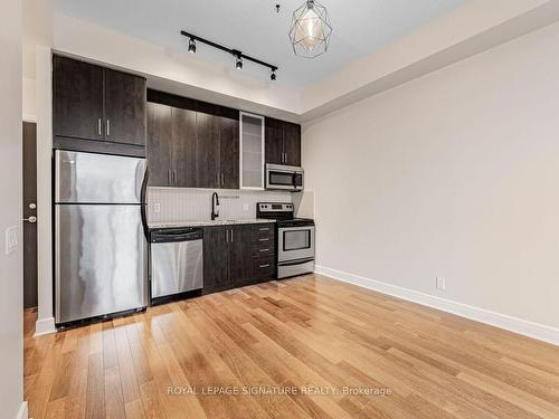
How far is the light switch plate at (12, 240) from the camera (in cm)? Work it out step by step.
Edges: (10, 226), (10, 252)
Real size ≈ 12.7 cm
Size in the image = 252 - 226 = 26 px
Focal length ≈ 270 px
Depth = focal length · real size / size in the image = 270 · 12.7 / 26 = 131.9 cm
